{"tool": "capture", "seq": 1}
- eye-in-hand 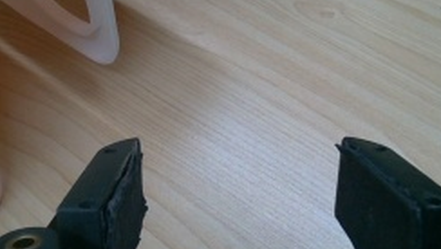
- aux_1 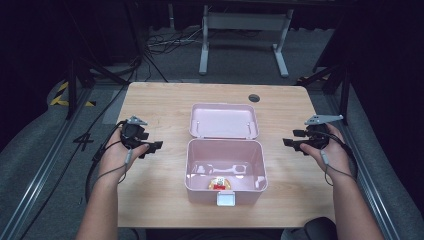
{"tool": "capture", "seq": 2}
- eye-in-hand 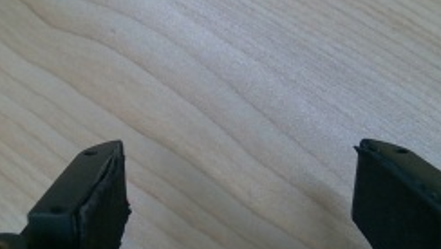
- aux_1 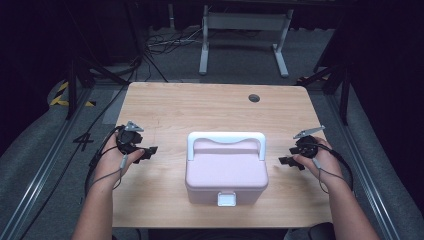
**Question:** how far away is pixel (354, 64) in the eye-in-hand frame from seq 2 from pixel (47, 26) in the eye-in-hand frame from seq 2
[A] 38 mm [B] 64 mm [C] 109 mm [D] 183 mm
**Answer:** C

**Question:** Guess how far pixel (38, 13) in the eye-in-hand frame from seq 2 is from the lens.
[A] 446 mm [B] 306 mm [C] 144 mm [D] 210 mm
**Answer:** C

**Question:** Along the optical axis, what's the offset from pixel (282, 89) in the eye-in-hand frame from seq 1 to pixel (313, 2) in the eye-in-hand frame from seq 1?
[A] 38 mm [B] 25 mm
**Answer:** A

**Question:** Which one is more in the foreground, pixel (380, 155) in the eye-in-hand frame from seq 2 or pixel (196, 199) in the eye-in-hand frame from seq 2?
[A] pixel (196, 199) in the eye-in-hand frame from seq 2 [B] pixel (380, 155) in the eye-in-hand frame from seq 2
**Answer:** B

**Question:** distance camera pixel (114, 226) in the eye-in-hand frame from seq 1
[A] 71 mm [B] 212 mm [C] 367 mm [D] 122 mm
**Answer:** A

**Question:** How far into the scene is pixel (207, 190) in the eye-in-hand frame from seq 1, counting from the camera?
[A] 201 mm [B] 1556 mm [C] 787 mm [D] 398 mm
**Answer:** A

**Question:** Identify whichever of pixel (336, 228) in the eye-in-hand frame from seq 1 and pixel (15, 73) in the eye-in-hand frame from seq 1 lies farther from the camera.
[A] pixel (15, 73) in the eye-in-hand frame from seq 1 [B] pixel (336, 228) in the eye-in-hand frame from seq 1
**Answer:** A

